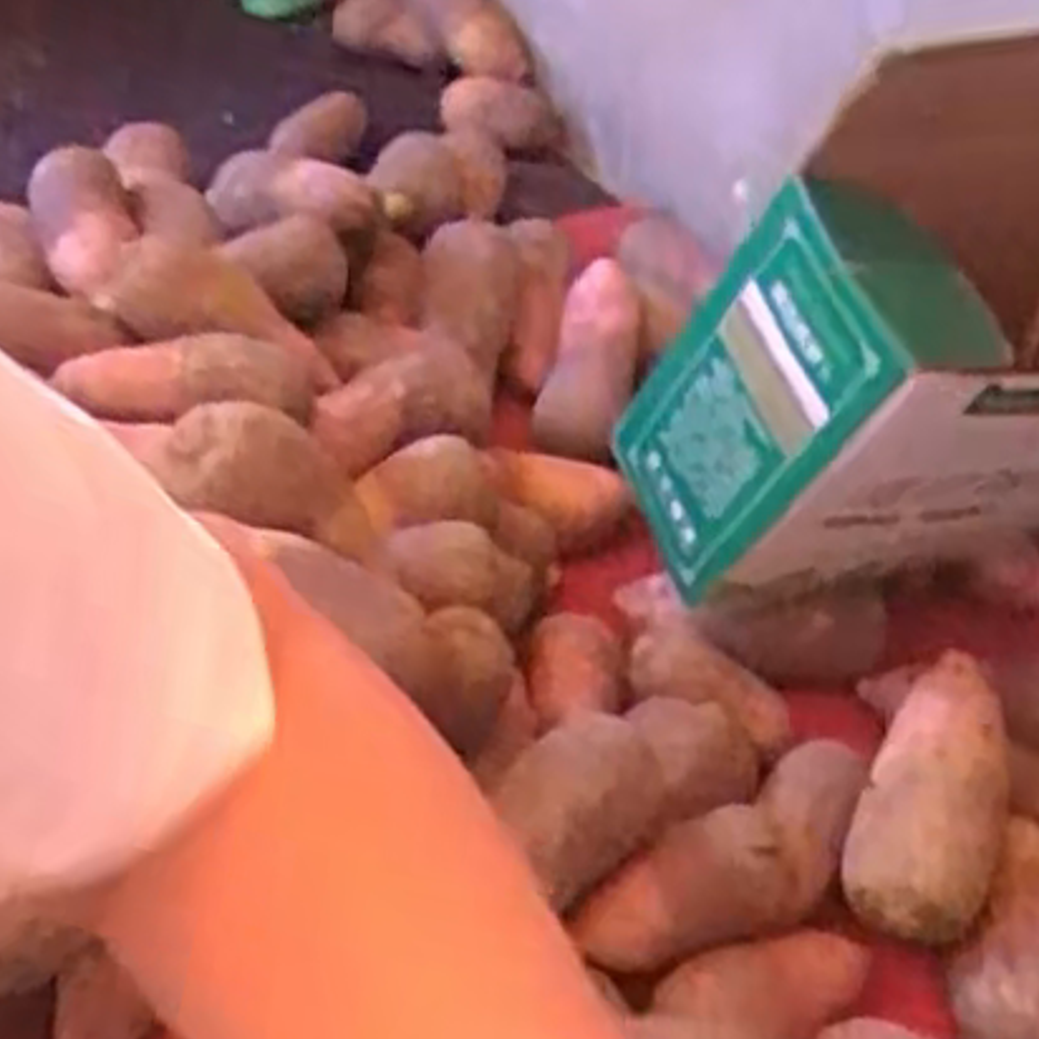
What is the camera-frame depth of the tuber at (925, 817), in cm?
91.6
